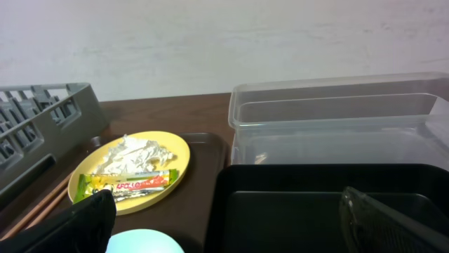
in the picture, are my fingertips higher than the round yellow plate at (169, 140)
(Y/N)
N.
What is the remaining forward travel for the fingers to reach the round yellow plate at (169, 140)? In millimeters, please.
291 millimeters ahead.
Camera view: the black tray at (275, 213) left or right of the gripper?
Right.
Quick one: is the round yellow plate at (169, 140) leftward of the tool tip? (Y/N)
Y
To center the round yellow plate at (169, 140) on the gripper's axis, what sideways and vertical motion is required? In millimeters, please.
The gripper should go 98 millimeters left and 124 millimeters down.
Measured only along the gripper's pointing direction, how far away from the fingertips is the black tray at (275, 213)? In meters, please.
About 0.140 meters.
